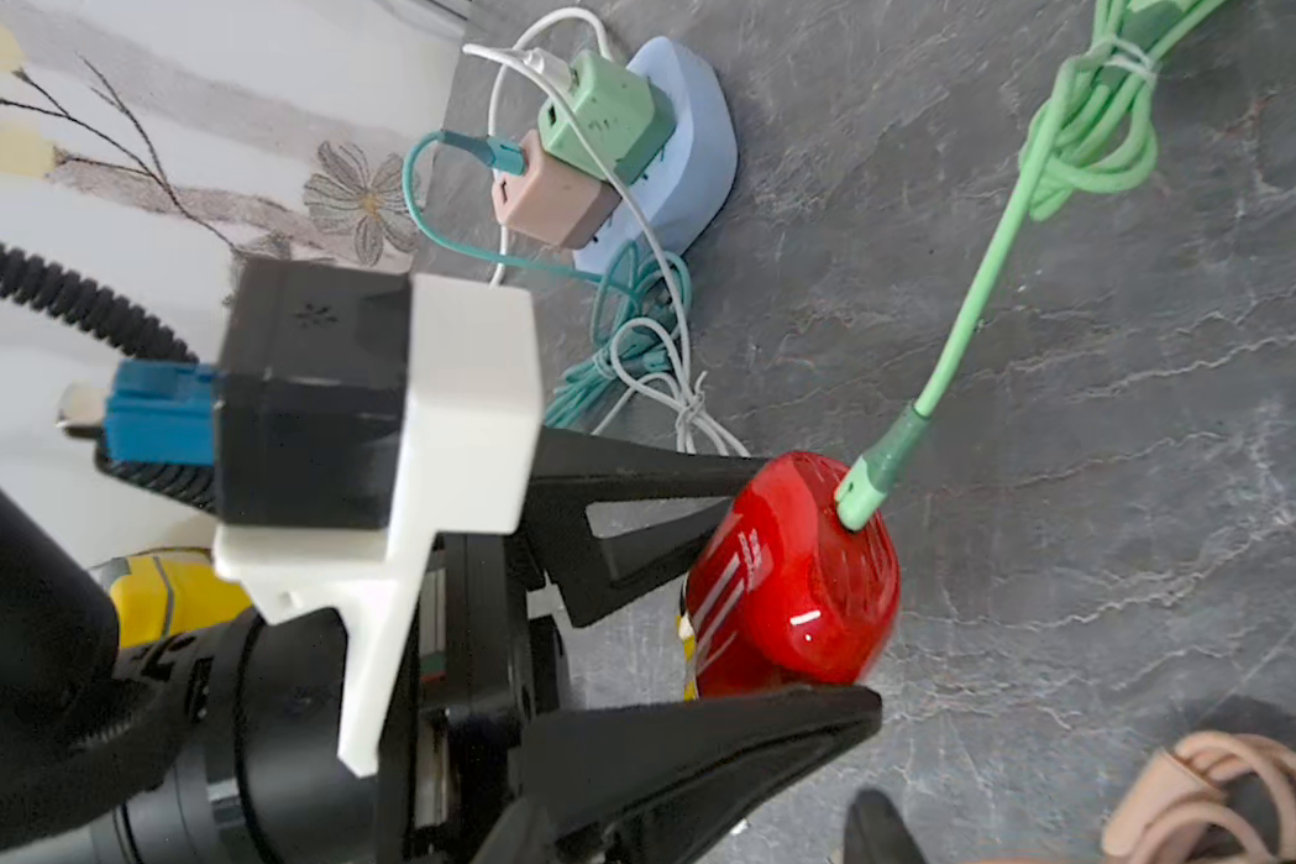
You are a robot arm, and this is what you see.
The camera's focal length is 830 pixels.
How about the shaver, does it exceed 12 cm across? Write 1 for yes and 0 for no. 0
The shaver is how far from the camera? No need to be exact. 17 cm
